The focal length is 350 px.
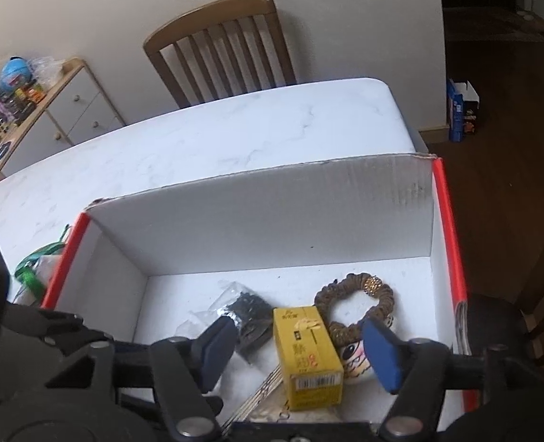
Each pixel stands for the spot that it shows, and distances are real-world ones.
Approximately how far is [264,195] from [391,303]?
11.3cm

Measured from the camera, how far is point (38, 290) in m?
0.303

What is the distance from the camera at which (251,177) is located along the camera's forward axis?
225mm

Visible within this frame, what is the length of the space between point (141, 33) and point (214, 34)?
9.24 inches

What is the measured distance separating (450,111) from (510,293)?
681 mm

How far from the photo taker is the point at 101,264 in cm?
27.1

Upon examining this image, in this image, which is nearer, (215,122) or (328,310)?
(328,310)

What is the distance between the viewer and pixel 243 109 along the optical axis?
0.464 meters

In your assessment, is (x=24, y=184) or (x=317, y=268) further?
(x=24, y=184)

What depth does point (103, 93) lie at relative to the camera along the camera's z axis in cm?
110.9

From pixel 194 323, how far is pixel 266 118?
0.278m

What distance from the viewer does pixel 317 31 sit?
35.66 inches

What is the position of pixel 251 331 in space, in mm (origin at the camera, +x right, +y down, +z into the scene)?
(-16, 80, 246)

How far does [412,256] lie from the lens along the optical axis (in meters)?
0.254

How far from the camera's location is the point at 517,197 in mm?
957

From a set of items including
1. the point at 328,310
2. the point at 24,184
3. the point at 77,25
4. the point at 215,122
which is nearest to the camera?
the point at 328,310

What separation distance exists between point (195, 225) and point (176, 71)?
0.886m

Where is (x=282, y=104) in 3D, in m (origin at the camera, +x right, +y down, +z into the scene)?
(0.011, -0.152, 0.443)

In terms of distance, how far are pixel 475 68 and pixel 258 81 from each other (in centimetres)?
119.3

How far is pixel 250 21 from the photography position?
0.857 metres

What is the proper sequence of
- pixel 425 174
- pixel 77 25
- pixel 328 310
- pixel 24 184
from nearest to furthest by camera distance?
pixel 425 174 → pixel 328 310 → pixel 24 184 → pixel 77 25

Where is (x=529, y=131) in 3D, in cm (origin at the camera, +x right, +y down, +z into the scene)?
(102.1, -38.9, 111.8)

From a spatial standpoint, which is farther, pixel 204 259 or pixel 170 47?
pixel 170 47
